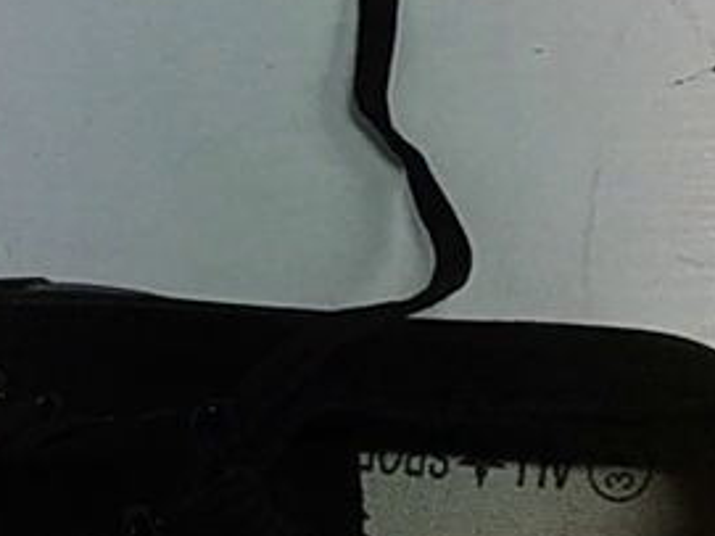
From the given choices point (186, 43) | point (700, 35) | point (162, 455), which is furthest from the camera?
point (186, 43)

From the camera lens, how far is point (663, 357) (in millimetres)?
166

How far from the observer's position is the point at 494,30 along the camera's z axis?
231 millimetres

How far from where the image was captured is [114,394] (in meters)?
0.176

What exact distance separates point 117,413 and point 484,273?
91 mm

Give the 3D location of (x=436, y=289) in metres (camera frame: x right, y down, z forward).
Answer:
(0.019, 0.005, 0.212)

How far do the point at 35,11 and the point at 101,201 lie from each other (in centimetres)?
7.5

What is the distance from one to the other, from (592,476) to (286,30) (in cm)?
14.5

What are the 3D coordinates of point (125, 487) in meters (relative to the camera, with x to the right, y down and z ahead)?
(-0.042, 0.041, 0.159)

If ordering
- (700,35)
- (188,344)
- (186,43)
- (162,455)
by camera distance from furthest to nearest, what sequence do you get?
(186,43) > (700,35) > (188,344) > (162,455)

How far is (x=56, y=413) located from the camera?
0.174 metres

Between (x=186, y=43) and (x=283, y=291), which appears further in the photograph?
(x=186, y=43)

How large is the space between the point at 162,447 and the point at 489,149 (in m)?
0.110

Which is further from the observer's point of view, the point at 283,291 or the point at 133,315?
the point at 283,291

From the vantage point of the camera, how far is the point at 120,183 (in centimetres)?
23.8

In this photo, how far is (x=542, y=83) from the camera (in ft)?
0.735

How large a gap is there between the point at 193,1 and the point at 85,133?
5.1 centimetres

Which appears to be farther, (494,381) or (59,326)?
(59,326)

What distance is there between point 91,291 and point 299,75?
0.084m

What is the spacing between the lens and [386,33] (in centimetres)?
23.6

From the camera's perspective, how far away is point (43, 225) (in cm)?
23.9

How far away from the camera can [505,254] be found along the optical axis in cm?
21.2

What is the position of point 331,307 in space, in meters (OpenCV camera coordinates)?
(-0.006, 0.010, 0.217)
